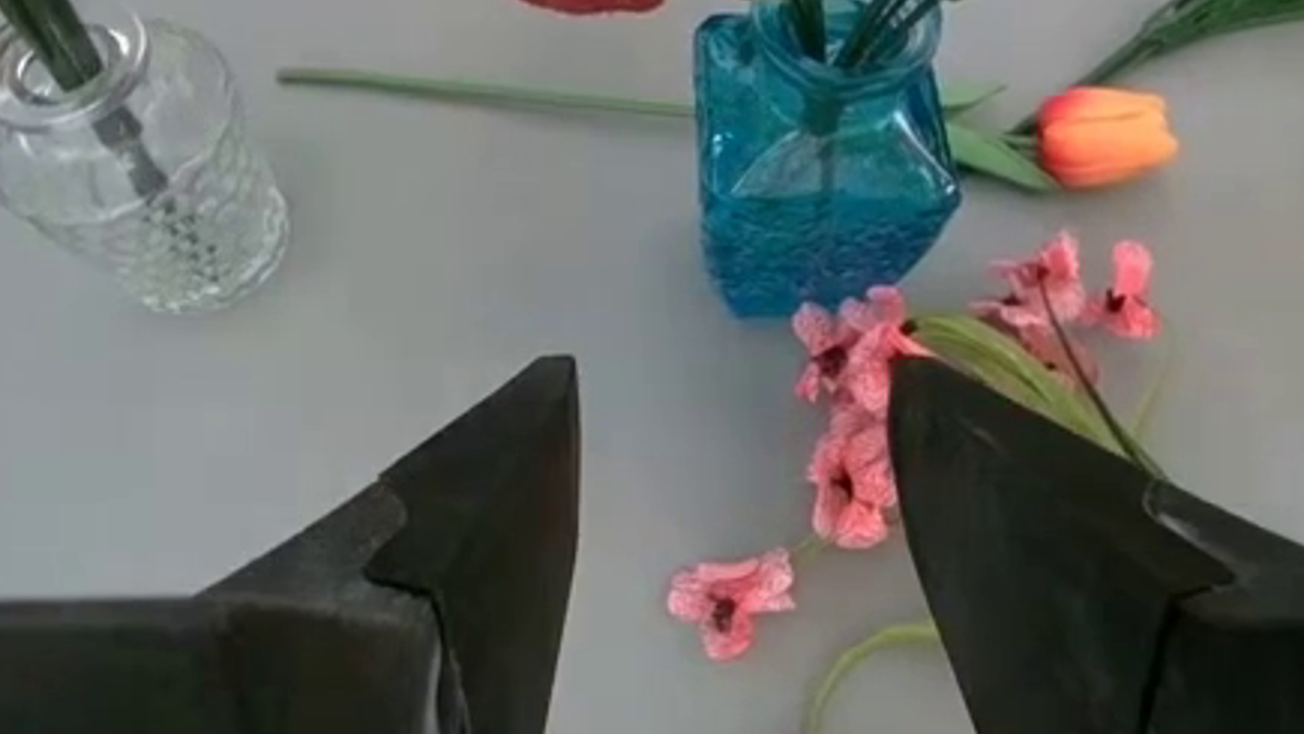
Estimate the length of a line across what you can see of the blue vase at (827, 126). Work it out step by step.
Actual size ≈ 6.6 cm
Endpoints: (699, 139), (947, 114)
Size in pixels = √((947 − 699)² + (139 − 114)²) = 249 px
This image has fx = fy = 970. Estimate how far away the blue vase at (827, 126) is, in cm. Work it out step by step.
Distance from the camera = focal length × actual size / size in pixels = 970 × 6.6 / 249 = 25.7 cm
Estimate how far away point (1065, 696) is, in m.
0.07
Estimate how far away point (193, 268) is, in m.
0.31
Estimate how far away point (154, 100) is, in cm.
27.0
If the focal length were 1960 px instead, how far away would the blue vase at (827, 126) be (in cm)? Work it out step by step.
Distance from the camera = focal length × actual size / size in pixels = 1960 × 6.6 / 249 = 52.0 cm
